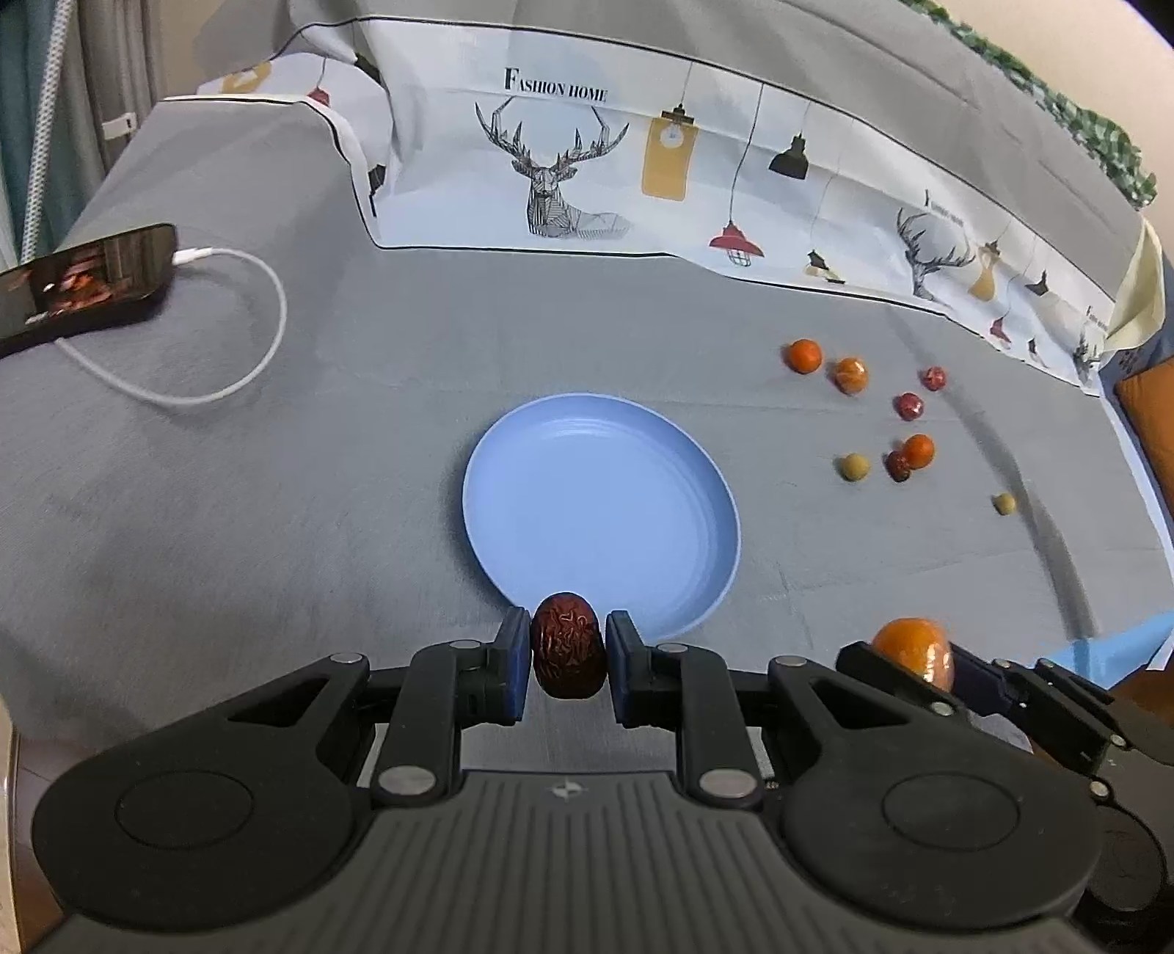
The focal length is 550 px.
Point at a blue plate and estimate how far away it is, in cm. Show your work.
Position in the image: (602, 498)
Edge pixels: (463, 477), (740, 543)
Size in the image = √((740 - 463)² + (543 - 477)²) = 285 px
Physical size ≈ 20.0 cm
Depth = focal length × physical size / size in the image = 550 × 20.0 / 285 = 38.6 cm
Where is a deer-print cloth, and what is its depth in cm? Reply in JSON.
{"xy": [660, 176], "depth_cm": 60.5}
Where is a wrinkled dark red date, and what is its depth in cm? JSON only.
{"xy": [566, 646], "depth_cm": 12.8}
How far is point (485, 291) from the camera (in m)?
0.50
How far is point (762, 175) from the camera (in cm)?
60.5
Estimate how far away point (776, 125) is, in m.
0.55
